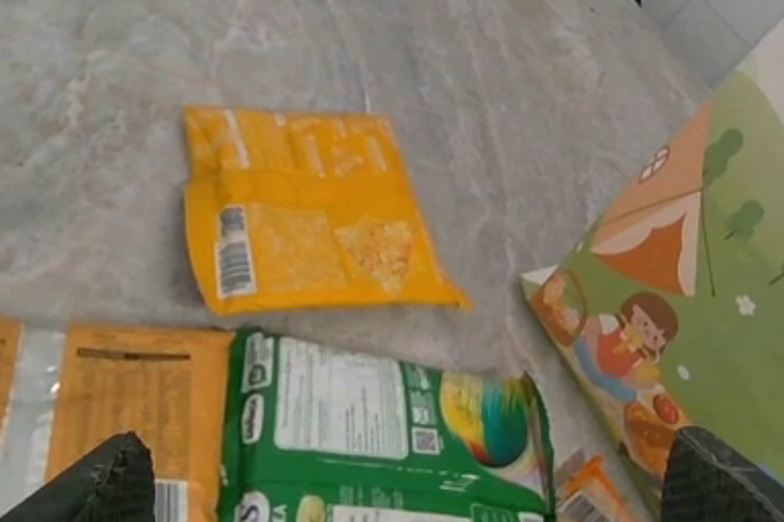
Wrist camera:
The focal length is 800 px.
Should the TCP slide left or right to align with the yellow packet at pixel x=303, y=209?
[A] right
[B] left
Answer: B
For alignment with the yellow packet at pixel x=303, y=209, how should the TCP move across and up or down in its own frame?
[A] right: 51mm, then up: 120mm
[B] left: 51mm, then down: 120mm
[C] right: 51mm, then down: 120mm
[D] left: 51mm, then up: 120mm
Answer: B
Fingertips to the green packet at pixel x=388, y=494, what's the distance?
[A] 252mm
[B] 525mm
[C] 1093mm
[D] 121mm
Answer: A
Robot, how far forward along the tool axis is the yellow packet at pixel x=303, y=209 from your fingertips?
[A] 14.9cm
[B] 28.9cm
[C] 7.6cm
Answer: B
